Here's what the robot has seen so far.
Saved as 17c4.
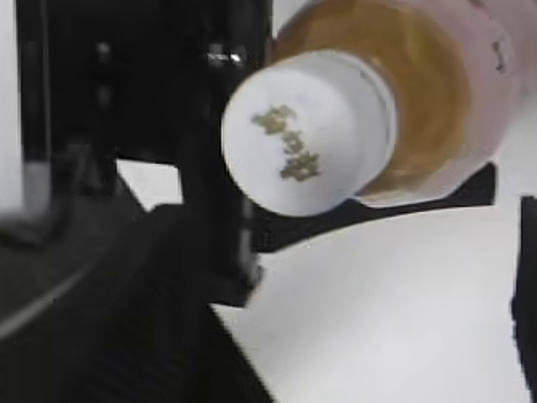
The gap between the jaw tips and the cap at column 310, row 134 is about 2.6cm.
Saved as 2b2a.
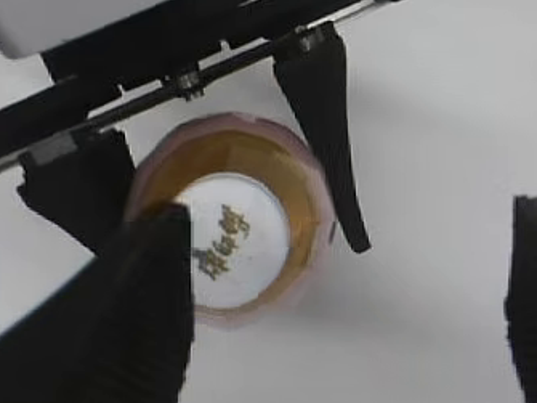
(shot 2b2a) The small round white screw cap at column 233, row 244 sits 6.0cm from the gripper's fingertips.
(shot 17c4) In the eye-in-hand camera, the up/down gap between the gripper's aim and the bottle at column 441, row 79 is 0.6cm up.
